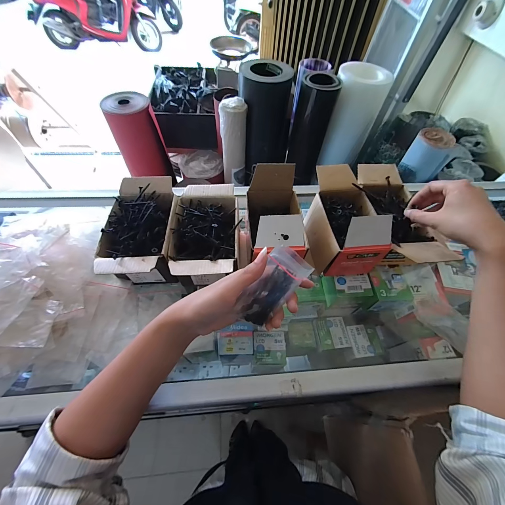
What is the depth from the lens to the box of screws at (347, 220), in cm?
40.1
